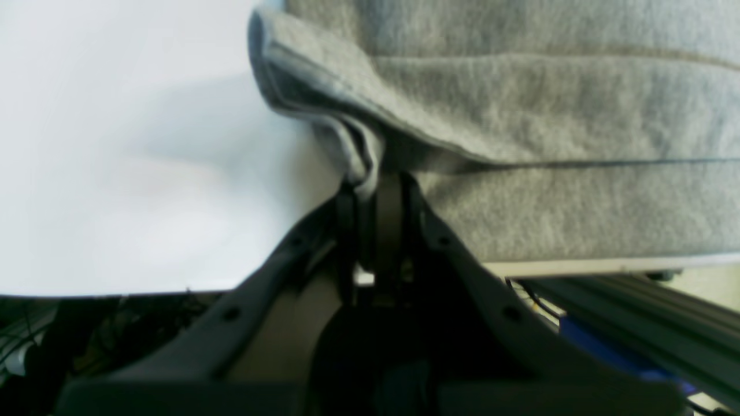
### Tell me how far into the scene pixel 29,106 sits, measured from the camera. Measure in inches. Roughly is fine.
5 inches

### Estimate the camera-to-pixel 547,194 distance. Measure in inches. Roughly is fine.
6 inches

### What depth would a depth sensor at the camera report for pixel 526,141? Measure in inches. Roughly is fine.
5 inches

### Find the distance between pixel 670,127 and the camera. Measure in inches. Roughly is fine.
6 inches

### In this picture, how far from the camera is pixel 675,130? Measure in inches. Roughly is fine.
6 inches

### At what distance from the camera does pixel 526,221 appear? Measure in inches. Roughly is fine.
6 inches

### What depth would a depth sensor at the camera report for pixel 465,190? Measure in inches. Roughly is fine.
5 inches

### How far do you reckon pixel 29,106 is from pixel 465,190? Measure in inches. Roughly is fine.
7 inches

